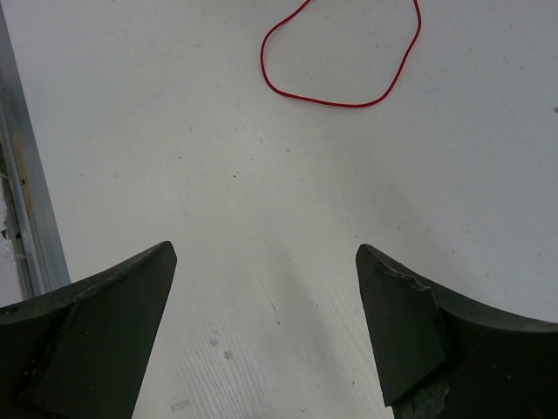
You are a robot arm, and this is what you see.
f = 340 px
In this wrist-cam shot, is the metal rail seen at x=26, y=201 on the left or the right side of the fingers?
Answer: left
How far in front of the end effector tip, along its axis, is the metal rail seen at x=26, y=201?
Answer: approximately 5.6 inches
